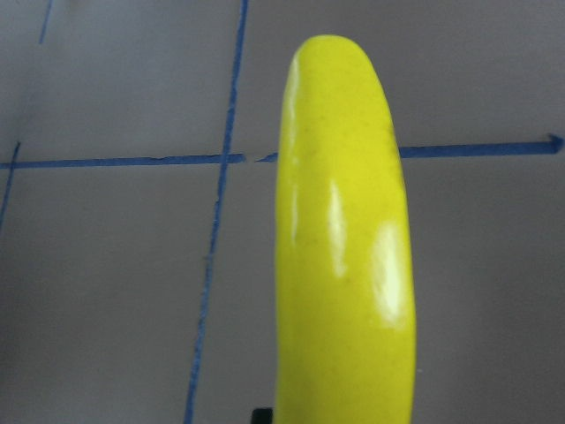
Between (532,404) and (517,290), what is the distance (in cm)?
7.8

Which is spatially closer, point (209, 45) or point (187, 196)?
point (187, 196)

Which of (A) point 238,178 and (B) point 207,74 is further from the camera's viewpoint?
(B) point 207,74

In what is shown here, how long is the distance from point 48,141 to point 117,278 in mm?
264

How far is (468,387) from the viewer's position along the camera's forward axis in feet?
0.988

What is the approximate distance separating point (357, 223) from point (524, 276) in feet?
0.828

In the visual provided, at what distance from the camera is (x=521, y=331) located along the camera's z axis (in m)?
0.294

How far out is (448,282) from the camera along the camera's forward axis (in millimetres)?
322

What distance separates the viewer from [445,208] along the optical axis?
1.094ft

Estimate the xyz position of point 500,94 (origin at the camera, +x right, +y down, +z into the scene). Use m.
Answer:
(0.177, -0.095, 0.332)

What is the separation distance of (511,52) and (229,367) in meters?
0.373

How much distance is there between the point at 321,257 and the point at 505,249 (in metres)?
0.257

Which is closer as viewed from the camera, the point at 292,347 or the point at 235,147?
the point at 292,347

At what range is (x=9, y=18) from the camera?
732 mm

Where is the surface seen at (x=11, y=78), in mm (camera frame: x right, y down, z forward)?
(-460, -224, 686)

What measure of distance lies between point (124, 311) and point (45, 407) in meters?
0.167

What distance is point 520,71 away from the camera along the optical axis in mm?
328

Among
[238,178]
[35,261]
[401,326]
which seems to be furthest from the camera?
[35,261]

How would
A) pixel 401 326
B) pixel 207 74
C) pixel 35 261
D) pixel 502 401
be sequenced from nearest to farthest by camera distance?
pixel 401 326
pixel 502 401
pixel 207 74
pixel 35 261

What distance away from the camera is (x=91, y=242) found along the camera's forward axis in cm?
51.6

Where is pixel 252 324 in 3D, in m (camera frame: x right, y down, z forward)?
(-0.030, 0.109, 0.391)

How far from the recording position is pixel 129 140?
52.1 centimetres

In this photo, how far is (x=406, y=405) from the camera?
10.5 cm
